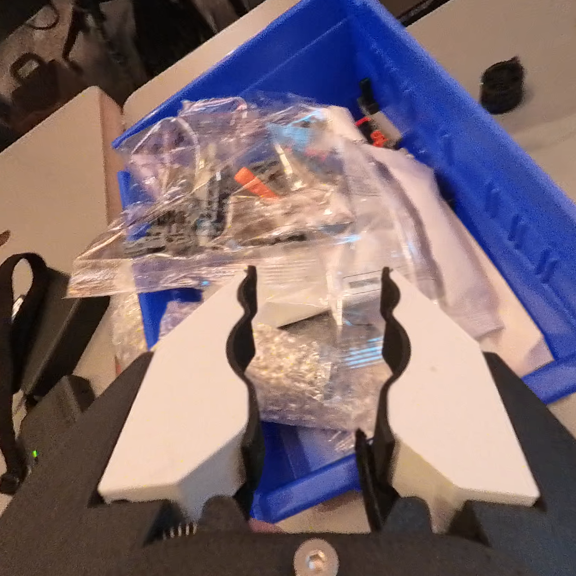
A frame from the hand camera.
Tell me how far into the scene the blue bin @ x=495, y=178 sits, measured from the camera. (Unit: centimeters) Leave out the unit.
18.0
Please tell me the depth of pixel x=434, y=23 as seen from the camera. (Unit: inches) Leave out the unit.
13.5
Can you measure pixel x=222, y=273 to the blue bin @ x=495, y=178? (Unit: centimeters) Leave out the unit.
15.0
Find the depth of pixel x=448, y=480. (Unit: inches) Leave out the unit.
2.3
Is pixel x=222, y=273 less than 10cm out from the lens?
No.
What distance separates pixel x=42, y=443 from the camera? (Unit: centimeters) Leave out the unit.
29.3
